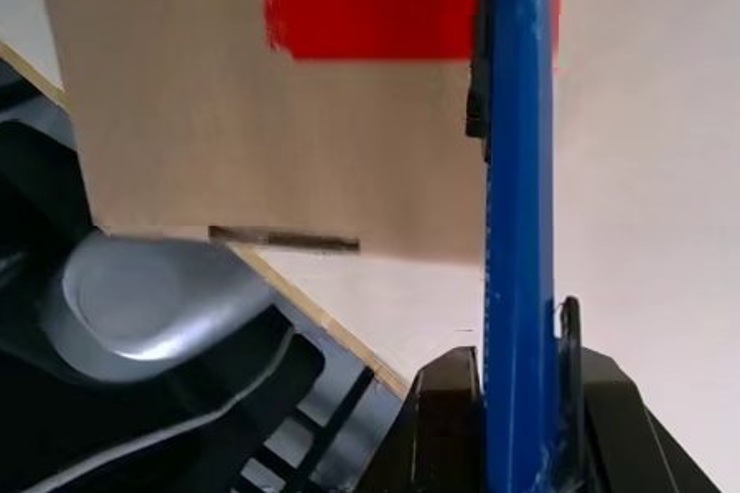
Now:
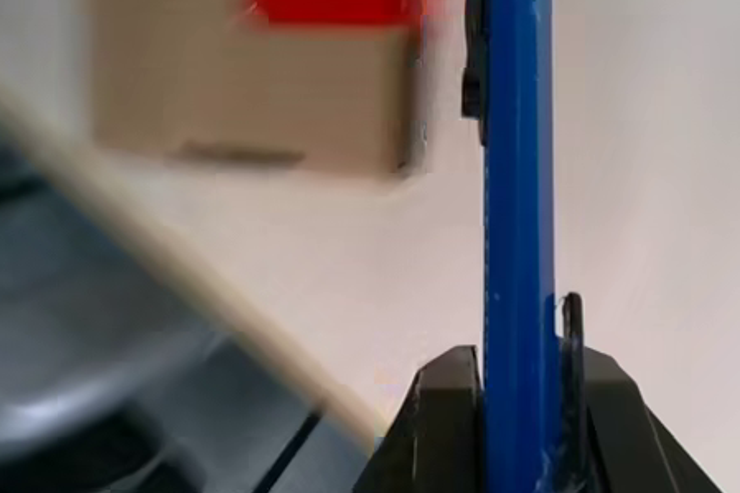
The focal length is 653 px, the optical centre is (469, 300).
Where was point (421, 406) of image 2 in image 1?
on the gripper
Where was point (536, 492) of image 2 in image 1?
on the gripper
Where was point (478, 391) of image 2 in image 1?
on the gripper
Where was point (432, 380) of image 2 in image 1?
on the gripper
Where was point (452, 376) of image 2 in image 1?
on the gripper
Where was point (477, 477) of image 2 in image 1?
on the gripper
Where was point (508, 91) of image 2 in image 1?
on the gripper
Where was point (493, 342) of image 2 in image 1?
on the gripper
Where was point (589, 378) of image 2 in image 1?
on the gripper
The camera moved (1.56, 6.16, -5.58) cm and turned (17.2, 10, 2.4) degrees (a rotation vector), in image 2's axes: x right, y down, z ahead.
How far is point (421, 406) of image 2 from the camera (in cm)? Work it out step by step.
Match in image 1: it moves with the camera, so can't triangulate
Depth ≈ 7.6 cm
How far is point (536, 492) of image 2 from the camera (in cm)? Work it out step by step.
Match in image 1: it moves with the camera, so can't triangulate
Depth ≈ 6.5 cm
